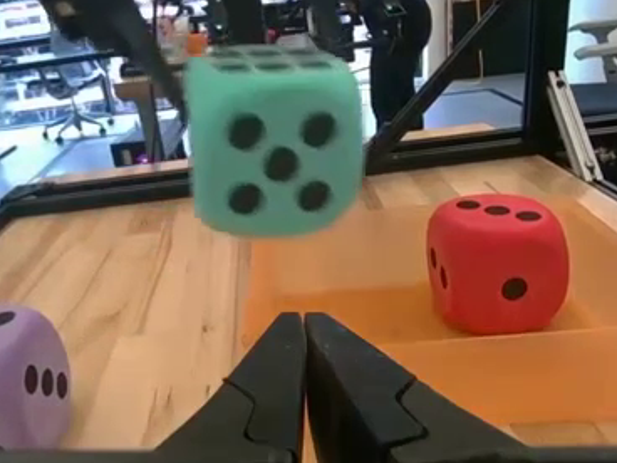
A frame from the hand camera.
[INFO] closer to viewer the spot at pixel (550, 133) vs the spot at pixel (545, 282): spot at pixel (545, 282)
[INFO] line length the spot at pixel (463, 166) to the spot at pixel (550, 133) (cm): 12
[INFO] distance from camera to the spot at pixel (584, 44) (cm): 222
[INFO] the spot at pixel (61, 123) compared to the spot at pixel (463, 166), nearer: spot at pixel (463, 166)
[INFO] depth of the spot at pixel (404, 378) (cm): 8
